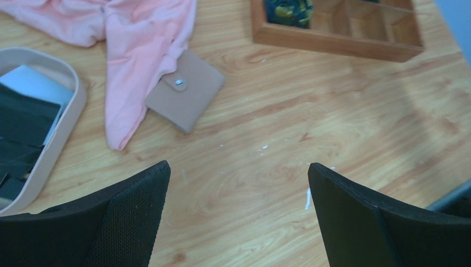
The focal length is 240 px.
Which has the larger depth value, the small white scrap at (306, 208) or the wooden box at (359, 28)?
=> The wooden box is farther.
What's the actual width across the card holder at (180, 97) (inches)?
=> About 2.9 inches across.
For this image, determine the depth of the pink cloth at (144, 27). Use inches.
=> I'd say 13.4 inches.
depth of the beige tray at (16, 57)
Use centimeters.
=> Its depth is about 29.1 centimeters.
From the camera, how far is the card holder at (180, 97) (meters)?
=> Depth: 0.338 meters.
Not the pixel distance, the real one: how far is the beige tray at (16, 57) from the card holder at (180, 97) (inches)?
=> That's roughly 7.9 inches.
